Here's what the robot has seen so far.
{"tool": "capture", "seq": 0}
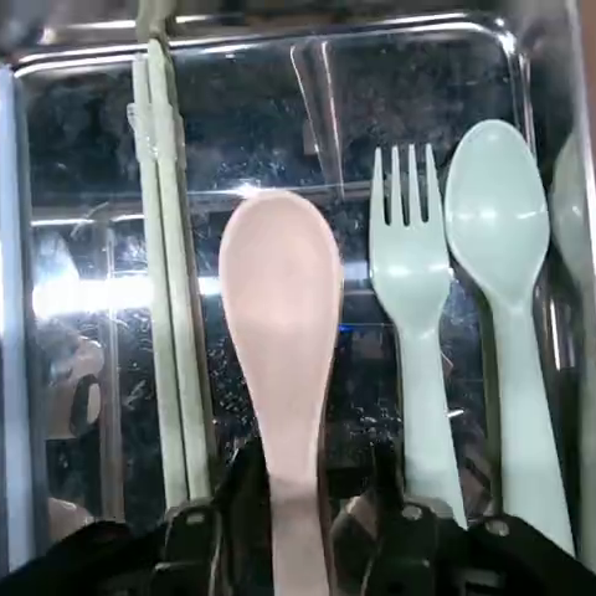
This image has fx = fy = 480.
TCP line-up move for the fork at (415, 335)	31 millimeters right, 43 millimeters up
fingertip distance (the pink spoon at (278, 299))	58 millimeters
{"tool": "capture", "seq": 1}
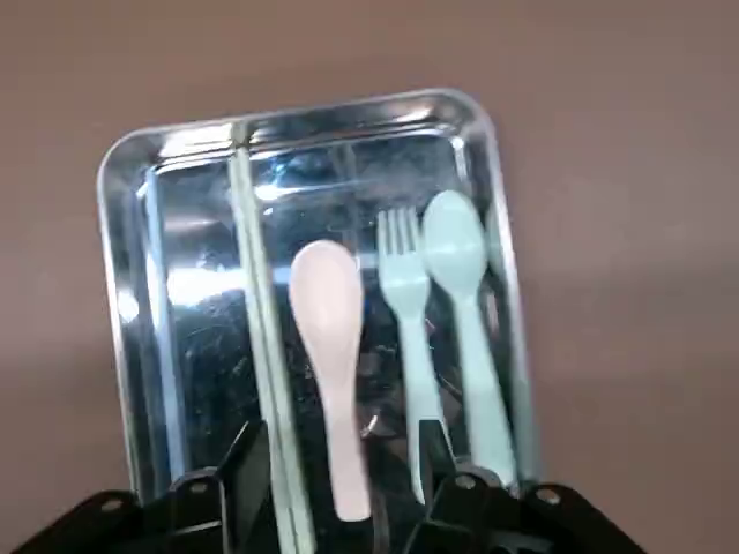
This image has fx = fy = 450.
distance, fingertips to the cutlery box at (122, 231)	176 millimeters
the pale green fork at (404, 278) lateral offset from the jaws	26 millimeters right
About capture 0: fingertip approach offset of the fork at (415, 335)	5 millimeters
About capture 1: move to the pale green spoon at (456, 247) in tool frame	54 millimeters right, 61 millimeters up, 91 millimeters forward
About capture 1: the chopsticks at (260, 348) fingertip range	107 millimeters
